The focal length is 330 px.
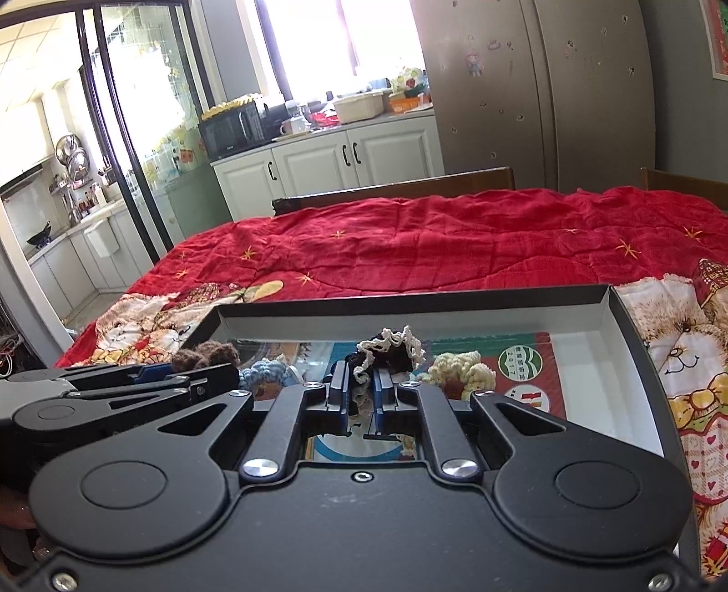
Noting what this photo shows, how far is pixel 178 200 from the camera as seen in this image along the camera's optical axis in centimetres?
185.1

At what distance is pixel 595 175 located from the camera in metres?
1.014

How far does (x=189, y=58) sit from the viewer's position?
1.692m

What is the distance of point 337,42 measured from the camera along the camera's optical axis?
1.693 m

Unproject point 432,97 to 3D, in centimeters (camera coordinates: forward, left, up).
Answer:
(106.7, -25.6, 67.7)

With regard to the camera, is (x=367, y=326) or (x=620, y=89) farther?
(x=620, y=89)

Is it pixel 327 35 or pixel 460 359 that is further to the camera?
pixel 327 35

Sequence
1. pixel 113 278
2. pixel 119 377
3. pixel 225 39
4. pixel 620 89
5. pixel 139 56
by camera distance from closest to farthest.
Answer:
pixel 119 377, pixel 620 89, pixel 139 56, pixel 225 39, pixel 113 278

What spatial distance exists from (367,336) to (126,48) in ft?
7.711

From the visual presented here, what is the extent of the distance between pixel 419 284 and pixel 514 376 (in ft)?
0.468

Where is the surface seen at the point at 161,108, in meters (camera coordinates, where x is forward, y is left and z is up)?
(1.633, 1.247, 1.108)

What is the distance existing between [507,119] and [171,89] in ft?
6.504

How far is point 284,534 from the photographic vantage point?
40mm

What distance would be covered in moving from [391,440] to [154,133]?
7.116ft

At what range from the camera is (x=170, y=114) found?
1.698m

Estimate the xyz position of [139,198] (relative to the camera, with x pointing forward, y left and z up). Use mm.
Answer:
(1535, 1221, 481)

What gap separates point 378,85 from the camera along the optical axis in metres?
1.680

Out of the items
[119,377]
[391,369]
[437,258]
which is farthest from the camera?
[437,258]

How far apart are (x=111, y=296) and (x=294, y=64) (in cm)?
267.8

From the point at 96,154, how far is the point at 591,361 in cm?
411.4

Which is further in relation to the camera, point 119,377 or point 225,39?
point 225,39

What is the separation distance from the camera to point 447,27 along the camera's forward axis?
0.893m

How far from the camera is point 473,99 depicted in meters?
1.028
